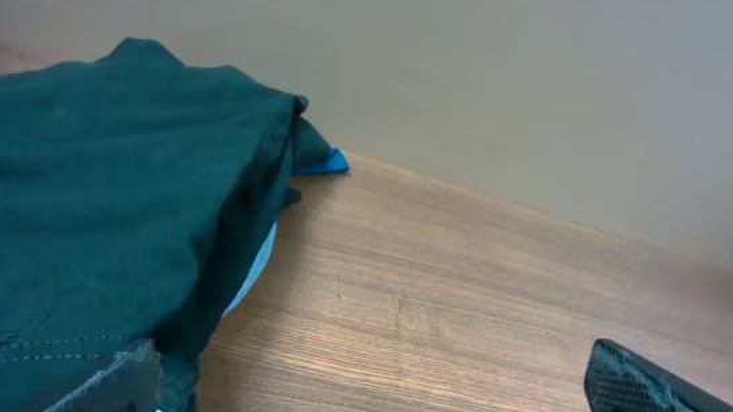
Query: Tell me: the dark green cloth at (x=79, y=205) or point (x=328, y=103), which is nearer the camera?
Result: dark green cloth at (x=79, y=205)
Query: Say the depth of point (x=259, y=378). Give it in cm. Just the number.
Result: 28.0
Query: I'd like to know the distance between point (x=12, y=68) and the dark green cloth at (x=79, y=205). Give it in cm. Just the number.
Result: 42.0
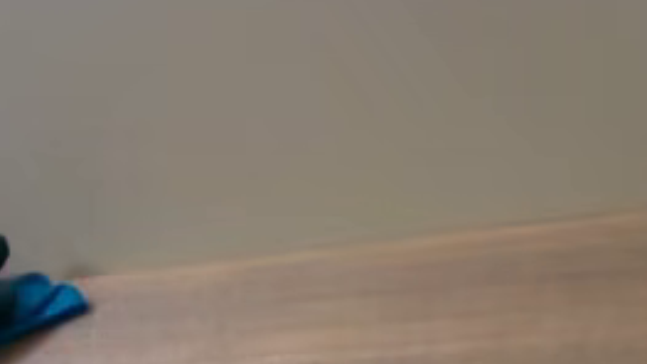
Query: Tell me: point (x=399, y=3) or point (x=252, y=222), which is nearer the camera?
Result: point (x=399, y=3)
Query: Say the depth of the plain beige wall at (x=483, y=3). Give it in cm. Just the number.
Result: 56.2
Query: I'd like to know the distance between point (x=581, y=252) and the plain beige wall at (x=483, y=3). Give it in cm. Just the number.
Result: 18.9
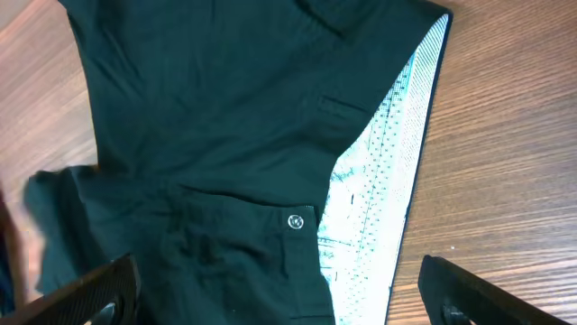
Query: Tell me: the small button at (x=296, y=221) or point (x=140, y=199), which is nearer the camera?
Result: small button at (x=296, y=221)
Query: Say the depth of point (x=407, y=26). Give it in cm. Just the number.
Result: 24.3
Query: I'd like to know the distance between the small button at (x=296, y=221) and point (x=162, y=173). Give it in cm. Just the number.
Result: 17.7
